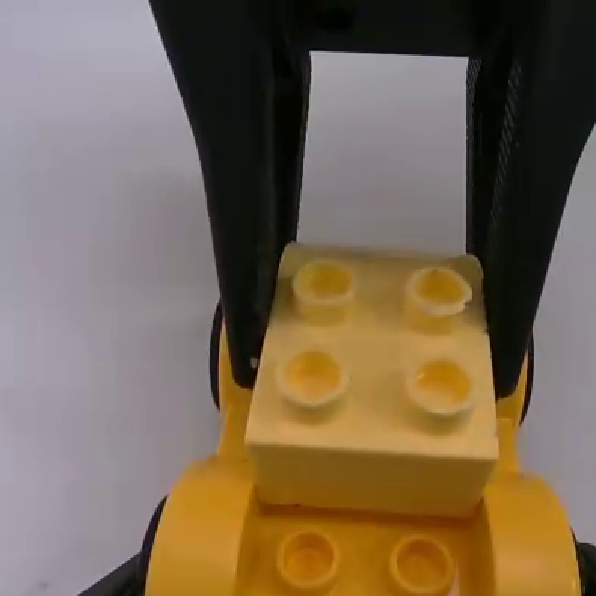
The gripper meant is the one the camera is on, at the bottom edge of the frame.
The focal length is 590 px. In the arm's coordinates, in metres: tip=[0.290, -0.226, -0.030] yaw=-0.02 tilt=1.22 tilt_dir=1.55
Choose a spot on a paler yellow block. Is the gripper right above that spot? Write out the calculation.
Paler yellow block: at (376, 396)
Spot straight below the gripper: (367, 581)
Gap right in the picture ≈ 0.002 m
Gap up in the picture ≈ 0.012 m
Picture right, in the arm's axes = (cos(yaw), sin(yaw)) = (cos(-0.02), sin(-0.02)) = (1.000, -0.020)
Picture up, in the arm's axes = (-sin(yaw), cos(yaw)) = (0.020, 1.000)
Move = gap right × picture right + gap up × picture up = 0.002 × (1.000, -0.020) + 0.012 × (0.020, 1.000) = (0.002, 0.012) m
Goal = tip + move = (0.290, -0.226) + (0.002, 0.012) = (0.292, -0.214) m
Length of the move = √(0.002² + 0.012²) = 0.012 m
Lined up (within 0.02 m)? 0.012 < 0.02, so yes
